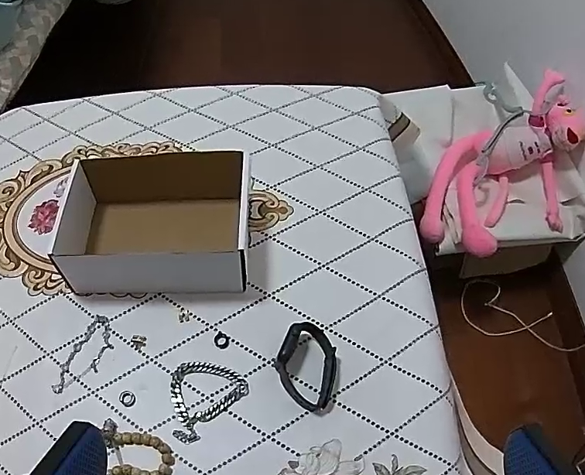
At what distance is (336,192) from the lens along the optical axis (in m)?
0.534

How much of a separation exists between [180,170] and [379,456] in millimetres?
335

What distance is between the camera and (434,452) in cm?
36.9

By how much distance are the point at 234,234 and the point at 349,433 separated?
229mm

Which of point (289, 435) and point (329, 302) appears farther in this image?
point (329, 302)

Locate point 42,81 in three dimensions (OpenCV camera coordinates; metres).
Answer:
(-0.819, -0.534, 1.367)

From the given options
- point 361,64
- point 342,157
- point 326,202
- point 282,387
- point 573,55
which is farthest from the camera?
point 361,64

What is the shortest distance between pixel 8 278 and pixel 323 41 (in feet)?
4.397

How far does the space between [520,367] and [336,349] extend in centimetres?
65.3

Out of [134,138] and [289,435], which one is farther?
[134,138]

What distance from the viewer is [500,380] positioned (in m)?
0.865

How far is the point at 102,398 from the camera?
385 mm

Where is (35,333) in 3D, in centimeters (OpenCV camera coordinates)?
(-25.5, 8.8, 41.7)

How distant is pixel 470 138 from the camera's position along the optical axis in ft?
3.080

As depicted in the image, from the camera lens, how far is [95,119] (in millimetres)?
594

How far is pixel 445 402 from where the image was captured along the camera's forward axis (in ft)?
1.304

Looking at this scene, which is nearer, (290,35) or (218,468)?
(218,468)

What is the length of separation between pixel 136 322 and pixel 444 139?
2.534ft

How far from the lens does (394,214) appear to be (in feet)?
1.703

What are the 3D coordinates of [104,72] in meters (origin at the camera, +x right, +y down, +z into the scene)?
(-0.600, -0.541, 1.387)

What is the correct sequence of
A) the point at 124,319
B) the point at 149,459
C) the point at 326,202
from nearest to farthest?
the point at 149,459 < the point at 124,319 < the point at 326,202

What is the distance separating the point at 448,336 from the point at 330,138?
0.535m

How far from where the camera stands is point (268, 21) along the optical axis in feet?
5.193
